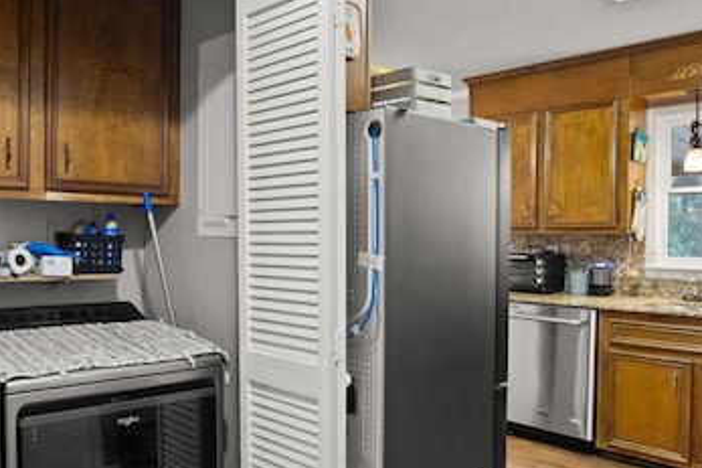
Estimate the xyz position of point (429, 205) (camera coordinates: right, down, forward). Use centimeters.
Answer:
(28, -10, 245)

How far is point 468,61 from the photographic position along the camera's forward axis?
4468 mm

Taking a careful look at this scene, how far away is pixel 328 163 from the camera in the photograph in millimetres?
1733

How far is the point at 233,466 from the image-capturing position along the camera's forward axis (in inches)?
87.8

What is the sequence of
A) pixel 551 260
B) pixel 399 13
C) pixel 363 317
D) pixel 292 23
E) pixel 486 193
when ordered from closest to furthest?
pixel 292 23 → pixel 363 317 → pixel 486 193 → pixel 399 13 → pixel 551 260

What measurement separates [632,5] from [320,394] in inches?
106

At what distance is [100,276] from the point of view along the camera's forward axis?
7.76 ft

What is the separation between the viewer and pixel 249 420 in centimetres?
201

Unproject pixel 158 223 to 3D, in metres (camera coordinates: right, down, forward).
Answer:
(-0.78, -0.04, 2.61)

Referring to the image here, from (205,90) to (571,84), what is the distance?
2.85 metres

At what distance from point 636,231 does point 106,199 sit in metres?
3.33

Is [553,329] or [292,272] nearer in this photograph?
[292,272]

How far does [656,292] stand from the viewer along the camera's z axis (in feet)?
14.5

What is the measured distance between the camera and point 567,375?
395cm

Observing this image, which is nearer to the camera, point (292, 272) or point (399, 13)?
point (292, 272)

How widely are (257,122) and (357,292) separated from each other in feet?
2.40

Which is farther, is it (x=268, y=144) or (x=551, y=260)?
(x=551, y=260)

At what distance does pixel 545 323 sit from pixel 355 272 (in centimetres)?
207

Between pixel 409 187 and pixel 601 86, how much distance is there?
2472mm

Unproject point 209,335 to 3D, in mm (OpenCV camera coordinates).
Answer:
(-513, 363, 2336)

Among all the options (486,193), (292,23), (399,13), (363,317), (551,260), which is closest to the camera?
(292,23)

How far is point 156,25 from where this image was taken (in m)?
2.43

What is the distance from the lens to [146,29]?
240 centimetres
